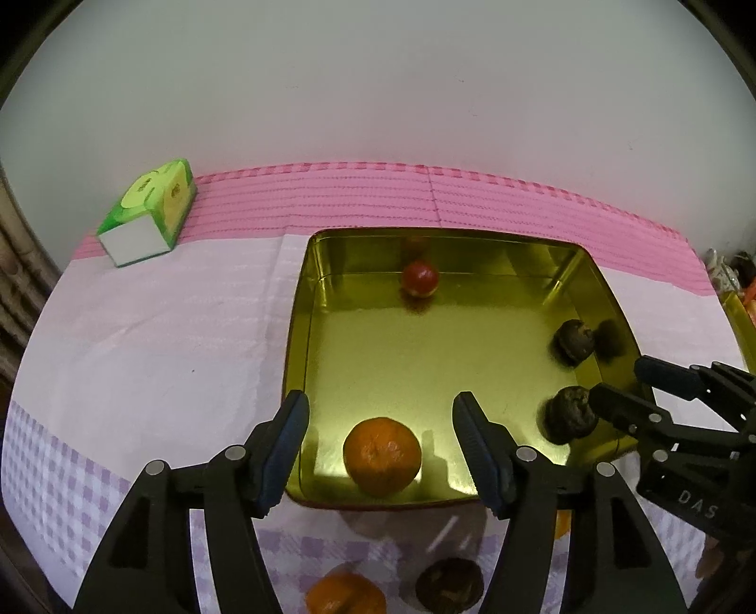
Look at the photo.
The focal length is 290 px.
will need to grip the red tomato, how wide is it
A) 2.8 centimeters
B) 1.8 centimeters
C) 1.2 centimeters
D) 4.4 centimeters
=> A
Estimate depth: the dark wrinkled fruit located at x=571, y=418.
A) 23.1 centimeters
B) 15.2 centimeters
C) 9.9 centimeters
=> B
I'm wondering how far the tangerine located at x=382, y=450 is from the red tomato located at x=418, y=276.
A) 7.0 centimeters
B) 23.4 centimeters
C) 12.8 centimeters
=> C
